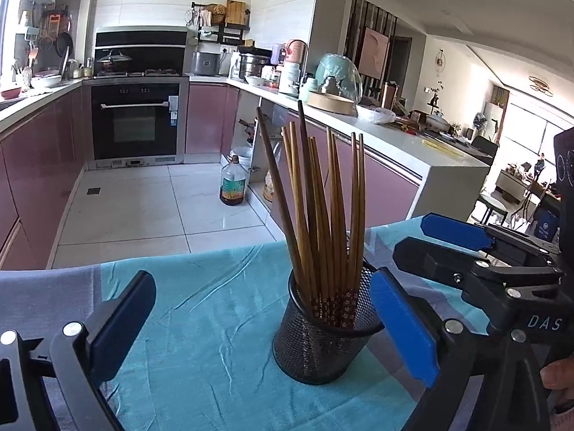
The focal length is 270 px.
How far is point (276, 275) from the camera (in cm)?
33.3
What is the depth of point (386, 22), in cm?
302.3
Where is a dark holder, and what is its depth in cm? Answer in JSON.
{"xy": [314, 351], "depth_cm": 18.8}
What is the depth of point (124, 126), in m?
2.01
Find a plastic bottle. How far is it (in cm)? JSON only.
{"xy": [234, 176], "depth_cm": 181.7}
